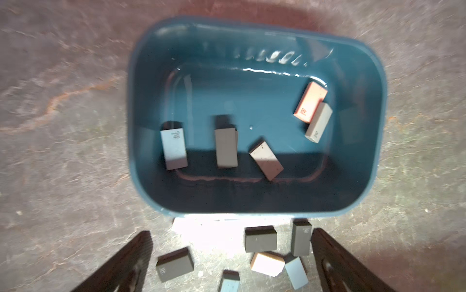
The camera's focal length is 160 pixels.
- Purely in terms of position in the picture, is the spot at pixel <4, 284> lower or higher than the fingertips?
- Lower.
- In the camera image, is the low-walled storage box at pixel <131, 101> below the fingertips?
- No.
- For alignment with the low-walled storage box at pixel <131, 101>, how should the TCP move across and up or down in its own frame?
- 3.3 inches to the left and 2.3 inches up.
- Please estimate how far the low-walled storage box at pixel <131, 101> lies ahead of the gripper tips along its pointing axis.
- Approx. 2.9 inches.
